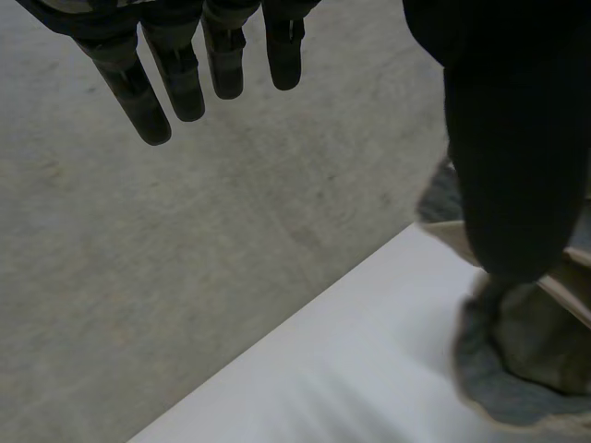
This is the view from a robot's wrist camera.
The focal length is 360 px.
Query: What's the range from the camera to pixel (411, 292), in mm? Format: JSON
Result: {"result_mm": 506}
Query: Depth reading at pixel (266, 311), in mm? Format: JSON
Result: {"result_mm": 641}
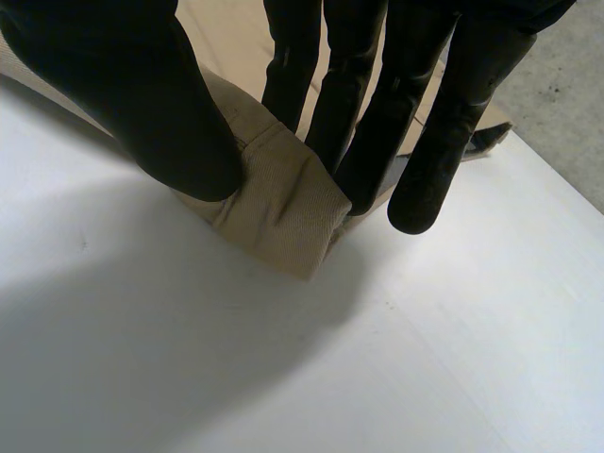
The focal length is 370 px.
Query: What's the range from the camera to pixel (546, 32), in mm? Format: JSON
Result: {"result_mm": 537}
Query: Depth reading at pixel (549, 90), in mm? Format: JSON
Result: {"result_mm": 549}
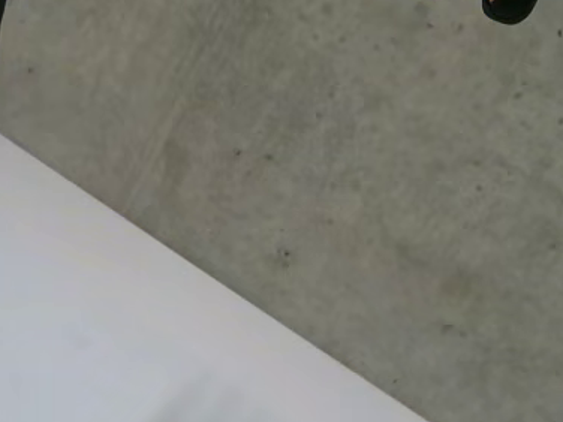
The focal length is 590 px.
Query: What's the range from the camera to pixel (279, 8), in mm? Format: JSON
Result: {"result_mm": 675}
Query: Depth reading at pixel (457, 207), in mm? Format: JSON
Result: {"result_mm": 667}
